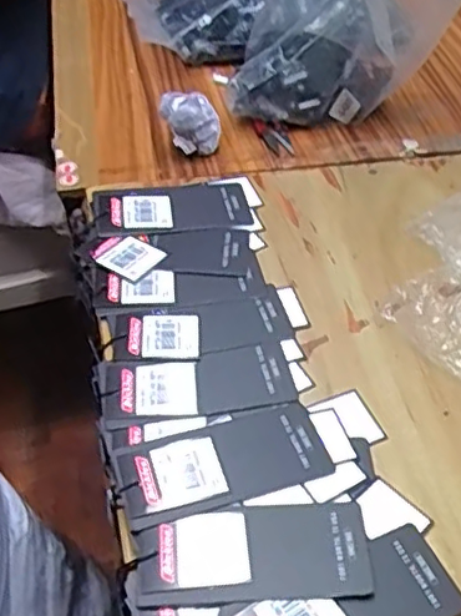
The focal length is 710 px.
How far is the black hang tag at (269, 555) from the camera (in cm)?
34.0
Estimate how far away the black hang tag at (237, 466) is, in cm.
37.4
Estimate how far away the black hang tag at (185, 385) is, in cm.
41.0
